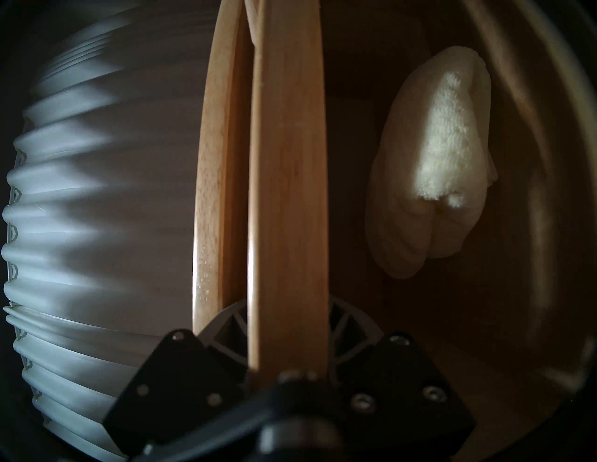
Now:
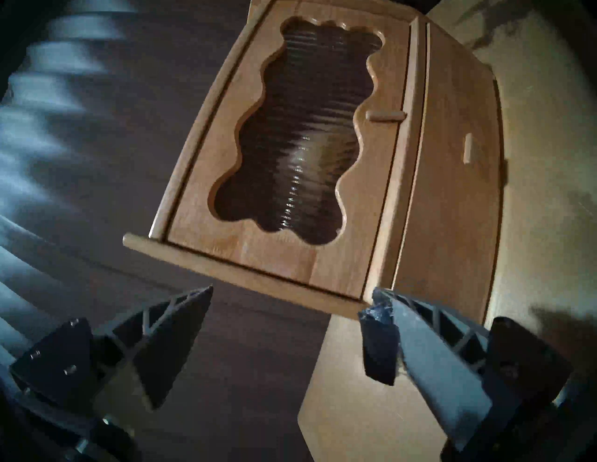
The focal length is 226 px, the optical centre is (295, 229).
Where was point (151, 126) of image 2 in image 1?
[178, 181]
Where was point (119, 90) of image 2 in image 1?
[132, 155]
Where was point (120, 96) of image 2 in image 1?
[136, 162]
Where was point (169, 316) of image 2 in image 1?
on the gripper
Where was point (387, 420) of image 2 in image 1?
out of view
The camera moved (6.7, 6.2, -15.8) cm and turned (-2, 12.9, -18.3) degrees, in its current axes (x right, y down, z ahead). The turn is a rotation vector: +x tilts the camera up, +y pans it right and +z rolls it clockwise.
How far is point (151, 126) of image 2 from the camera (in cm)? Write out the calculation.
Match in image 1: (178, 181)
Lens distortion: too large to triangulate
Estimated depth ≈ 98.1 cm
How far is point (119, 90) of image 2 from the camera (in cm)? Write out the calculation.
Match in image 1: (132, 155)
Lens distortion: too large to triangulate
Estimated depth ≈ 93.5 cm
